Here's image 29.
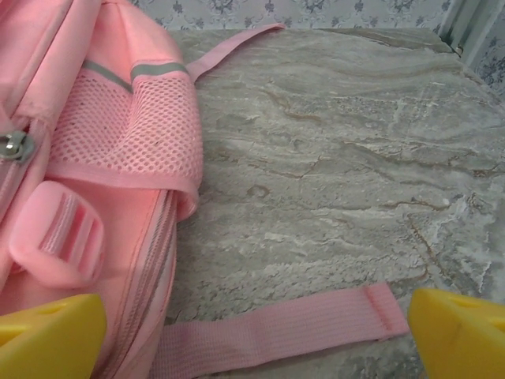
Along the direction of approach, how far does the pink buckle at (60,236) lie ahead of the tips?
2.0 cm
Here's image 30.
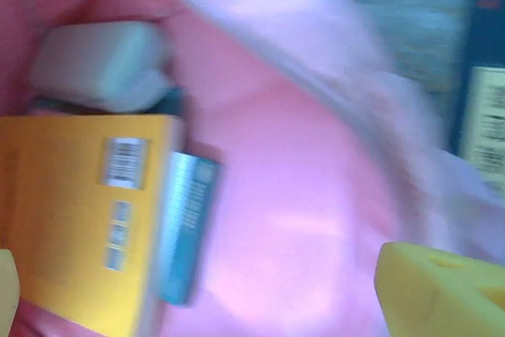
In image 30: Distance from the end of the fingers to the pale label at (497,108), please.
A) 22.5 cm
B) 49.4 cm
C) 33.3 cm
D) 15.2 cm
A
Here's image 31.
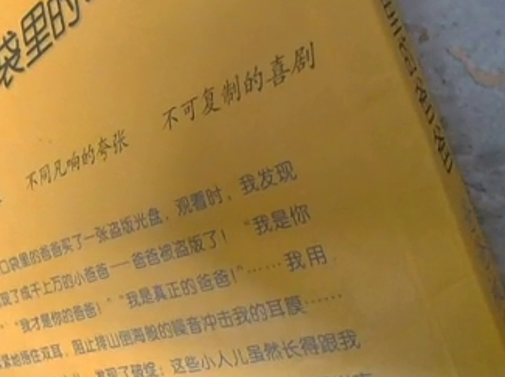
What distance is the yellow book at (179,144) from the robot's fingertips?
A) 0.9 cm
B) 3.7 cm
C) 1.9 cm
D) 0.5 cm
B
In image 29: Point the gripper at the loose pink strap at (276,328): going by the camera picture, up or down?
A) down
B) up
A
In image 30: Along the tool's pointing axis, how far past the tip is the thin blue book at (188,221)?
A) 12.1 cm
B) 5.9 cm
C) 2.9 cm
A
